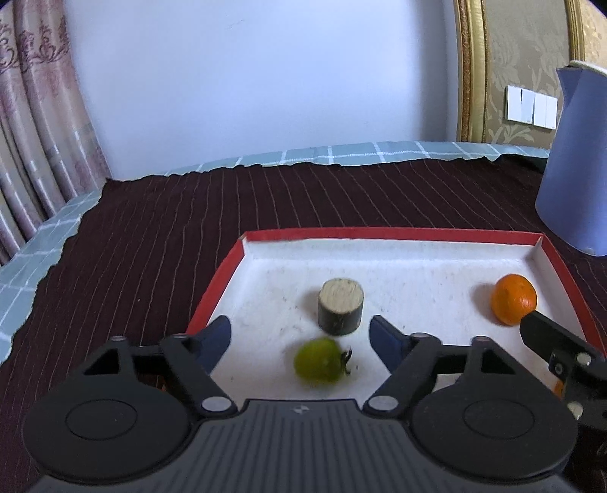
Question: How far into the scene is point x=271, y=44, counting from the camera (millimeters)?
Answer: 589 millimeters

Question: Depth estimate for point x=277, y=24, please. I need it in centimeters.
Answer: 55.0 centimeters

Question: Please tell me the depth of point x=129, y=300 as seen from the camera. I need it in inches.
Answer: 10.4 inches

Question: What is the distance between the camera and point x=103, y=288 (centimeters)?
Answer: 28.5 centimeters

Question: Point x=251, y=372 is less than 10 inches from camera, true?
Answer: yes

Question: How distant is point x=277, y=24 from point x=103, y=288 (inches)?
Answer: 27.7 inches

